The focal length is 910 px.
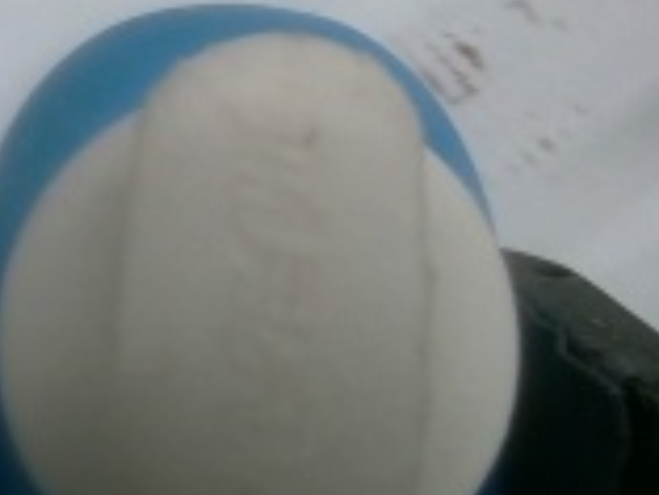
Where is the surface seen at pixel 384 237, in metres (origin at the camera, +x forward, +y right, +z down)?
(0.067, 0.003, -0.001)

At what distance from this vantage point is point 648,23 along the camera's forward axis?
0.466 meters

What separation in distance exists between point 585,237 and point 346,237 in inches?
15.67

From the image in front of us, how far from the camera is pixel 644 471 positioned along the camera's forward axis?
7.9 centimetres

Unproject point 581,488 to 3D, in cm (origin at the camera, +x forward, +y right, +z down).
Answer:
(8.6, 2.1, 2.1)

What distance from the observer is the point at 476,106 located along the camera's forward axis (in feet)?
1.475

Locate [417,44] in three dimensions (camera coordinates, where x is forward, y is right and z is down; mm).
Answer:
(450, 38, -95)

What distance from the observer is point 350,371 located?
0.066 m

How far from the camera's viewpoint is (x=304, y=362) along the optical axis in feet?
0.214

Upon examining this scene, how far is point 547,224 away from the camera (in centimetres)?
44.7

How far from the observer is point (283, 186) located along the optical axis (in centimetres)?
6.5

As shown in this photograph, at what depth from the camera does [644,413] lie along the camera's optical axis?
7.9 centimetres

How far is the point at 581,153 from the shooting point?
0.453 metres
